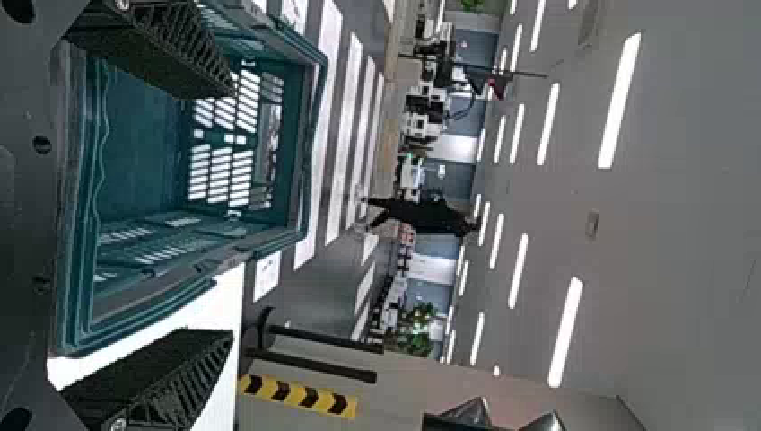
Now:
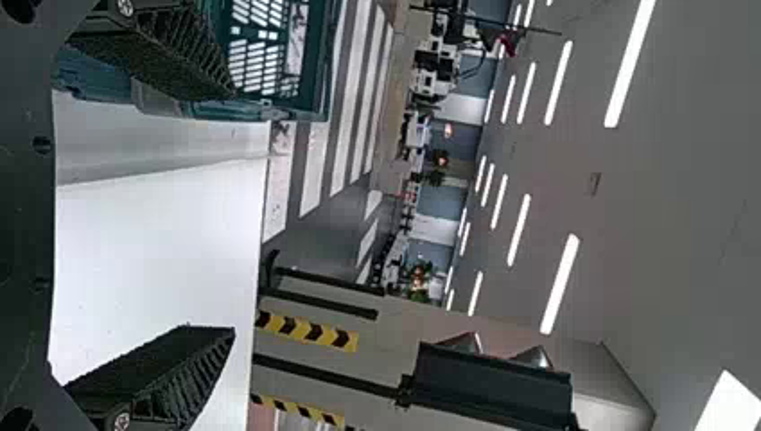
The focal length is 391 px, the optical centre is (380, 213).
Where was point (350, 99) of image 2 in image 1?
[343, 152]
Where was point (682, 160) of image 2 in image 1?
[682, 203]
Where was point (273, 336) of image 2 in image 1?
[266, 403]
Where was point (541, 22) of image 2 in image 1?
[527, 66]
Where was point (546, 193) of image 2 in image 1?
[544, 233]
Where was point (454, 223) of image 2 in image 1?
[453, 262]
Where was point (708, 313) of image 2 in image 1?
[730, 368]
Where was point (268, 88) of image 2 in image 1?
[236, 199]
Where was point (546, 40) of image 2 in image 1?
[533, 83]
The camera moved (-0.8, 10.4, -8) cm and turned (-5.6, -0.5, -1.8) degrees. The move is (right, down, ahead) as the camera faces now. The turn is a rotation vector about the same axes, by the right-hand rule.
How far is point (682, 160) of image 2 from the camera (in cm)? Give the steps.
In image 1: (682, 203)
Lens distortion: small
Corrected for the turn = (682, 203) rotated by (5.6, 0.5, 1.8) degrees = (690, 174)
Disparity in y = 174 - 160 = 14 px
Pixels from centre = 174 - 213 = -39 px
Depth = (focal length · move down - pixels from centre · move ahead) / disparity = (391 · 10.4 - (-39) · (-8)) / 14 = (4066.4 - 312) / 14 = 3754.4 / 14 = 268.2 cm
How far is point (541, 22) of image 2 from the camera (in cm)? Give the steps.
In image 1: (527, 66)
Lens distortion: small
Corrected for the turn = (527, 66) rotated by (5.6, 0.5, 1.8) degrees = (543, 25)
Disparity in y = 25 - 22 = 3 px, too small to triangulate
Depth ≈ 812.0 cm
